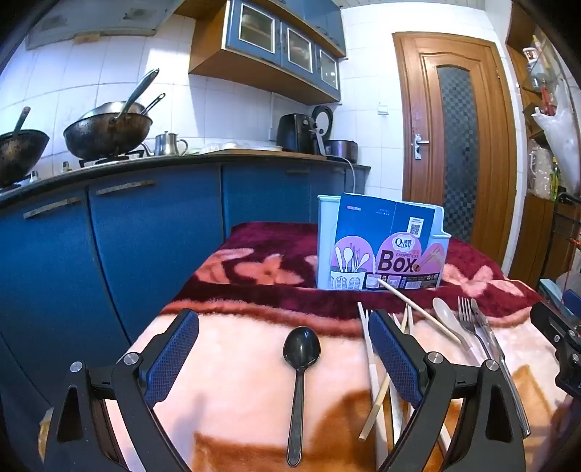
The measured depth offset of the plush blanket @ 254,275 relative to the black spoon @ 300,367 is 17.7 centimeters.
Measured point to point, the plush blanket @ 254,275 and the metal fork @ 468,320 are 29.7 centimeters apart.
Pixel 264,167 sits 73.9 centimeters from the camera.
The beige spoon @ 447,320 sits 18.0 centimeters from the camera.
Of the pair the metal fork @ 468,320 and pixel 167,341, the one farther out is the metal fork @ 468,320.
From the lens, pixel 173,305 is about 23.3 centimeters away.
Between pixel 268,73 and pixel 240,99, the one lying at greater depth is pixel 240,99.
